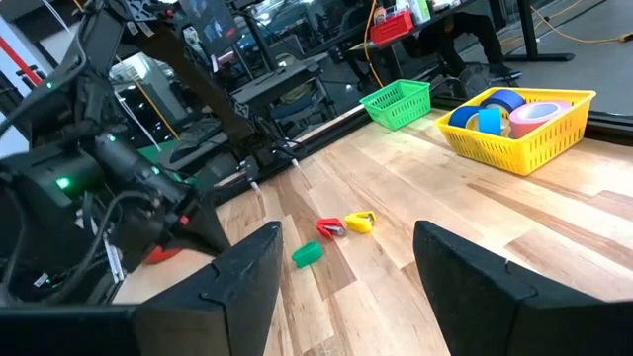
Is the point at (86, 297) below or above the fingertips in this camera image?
The point at (86, 297) appears below the fingertips in the camera image.
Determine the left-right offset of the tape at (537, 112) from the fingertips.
Measured sideways from the fingers, the position of the tape at (537, 112) is 24.3 cm right.
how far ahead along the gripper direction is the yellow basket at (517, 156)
Measured along the approach axis, the fingertips are short of the yellow basket at (517, 156) by 24.2 cm.
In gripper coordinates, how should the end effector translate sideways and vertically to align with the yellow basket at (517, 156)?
The alignment correction needed for the yellow basket at (517, 156) in the gripper's own frame is 20.4 cm right and 4.6 cm down.
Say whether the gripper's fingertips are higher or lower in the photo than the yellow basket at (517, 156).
The gripper's fingertips are lower in the photo.
